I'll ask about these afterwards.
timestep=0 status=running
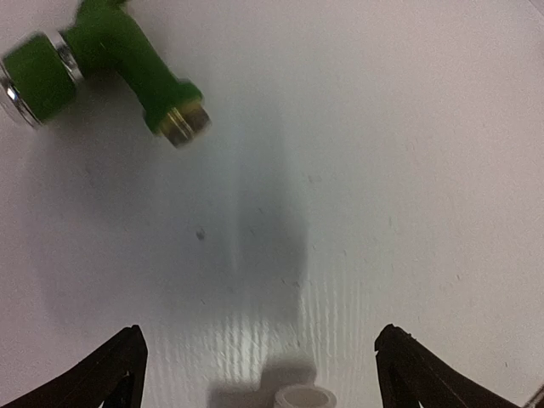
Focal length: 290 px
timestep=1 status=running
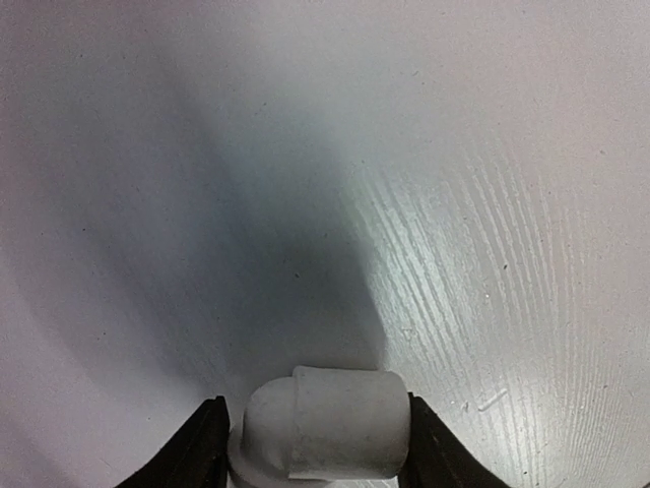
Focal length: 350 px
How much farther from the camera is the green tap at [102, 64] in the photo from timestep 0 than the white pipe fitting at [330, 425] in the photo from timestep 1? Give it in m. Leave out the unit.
0.032

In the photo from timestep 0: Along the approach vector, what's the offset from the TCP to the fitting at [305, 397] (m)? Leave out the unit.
0.013

